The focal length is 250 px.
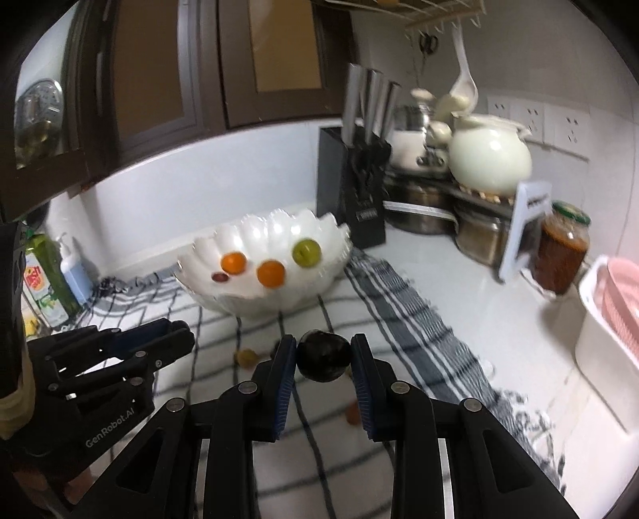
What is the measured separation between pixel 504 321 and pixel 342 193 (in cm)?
32.8

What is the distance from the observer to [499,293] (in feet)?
1.047

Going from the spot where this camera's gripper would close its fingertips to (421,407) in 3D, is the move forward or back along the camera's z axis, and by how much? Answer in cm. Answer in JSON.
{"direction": "back", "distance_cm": 6.7}

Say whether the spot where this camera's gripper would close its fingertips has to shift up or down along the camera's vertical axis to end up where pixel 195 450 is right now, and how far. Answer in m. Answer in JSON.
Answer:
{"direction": "down", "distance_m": 0.018}

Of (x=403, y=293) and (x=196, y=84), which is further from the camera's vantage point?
(x=196, y=84)

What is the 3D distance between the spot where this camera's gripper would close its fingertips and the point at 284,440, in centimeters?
13.1

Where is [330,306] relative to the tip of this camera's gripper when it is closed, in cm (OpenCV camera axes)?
(0.8, 0.7, 20.9)

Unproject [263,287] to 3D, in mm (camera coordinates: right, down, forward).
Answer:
(-94, 19, 382)

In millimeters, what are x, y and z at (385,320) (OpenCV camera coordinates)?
(79, 58, 305)

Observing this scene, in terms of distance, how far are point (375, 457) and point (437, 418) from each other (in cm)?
15.0

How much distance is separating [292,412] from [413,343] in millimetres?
156

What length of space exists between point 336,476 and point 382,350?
0.491 ft

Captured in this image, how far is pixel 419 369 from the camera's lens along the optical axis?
23.6 centimetres

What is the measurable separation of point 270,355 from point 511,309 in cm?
34.4

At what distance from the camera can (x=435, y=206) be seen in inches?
17.80

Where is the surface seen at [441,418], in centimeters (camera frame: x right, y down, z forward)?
(3.7, 4.5, 6.1)

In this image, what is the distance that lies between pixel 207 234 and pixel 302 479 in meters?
0.498

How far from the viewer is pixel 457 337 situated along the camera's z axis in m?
0.263

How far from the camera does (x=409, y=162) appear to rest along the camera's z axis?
0.440m

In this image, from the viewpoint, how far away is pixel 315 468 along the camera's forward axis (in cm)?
16.0

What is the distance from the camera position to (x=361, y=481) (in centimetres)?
14.7

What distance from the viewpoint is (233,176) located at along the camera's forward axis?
18.67 inches

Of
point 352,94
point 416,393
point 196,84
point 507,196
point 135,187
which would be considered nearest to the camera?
point 416,393

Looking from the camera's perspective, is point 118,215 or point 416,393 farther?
point 118,215

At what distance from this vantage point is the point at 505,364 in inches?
8.48

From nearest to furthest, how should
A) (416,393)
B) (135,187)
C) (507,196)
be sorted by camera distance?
(416,393)
(507,196)
(135,187)
